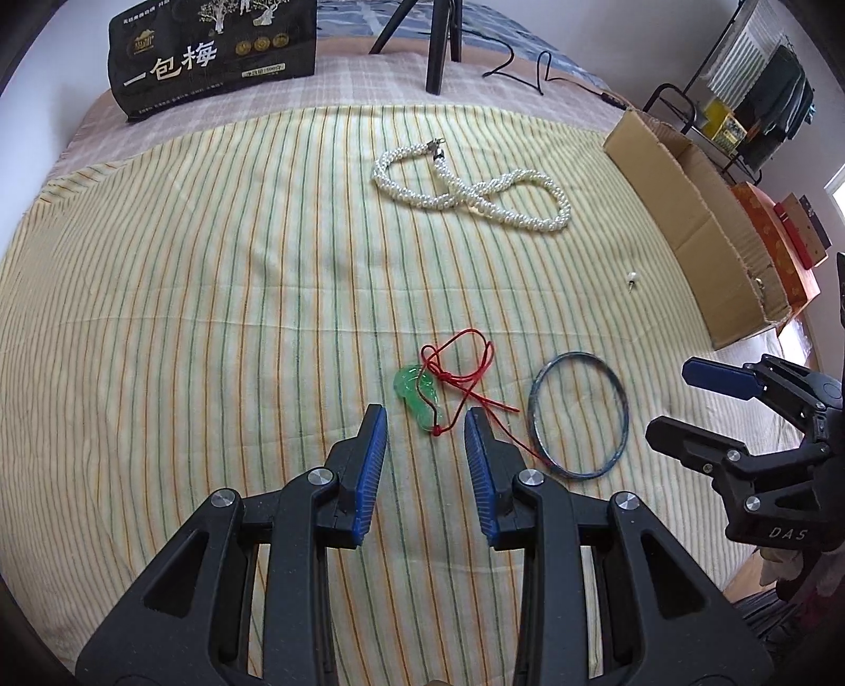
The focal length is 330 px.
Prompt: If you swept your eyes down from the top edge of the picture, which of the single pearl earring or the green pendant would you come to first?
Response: the single pearl earring

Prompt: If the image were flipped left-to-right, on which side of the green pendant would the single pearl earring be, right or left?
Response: left

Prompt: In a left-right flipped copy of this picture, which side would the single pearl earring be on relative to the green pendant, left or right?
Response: left

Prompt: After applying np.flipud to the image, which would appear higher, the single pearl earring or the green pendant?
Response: the green pendant

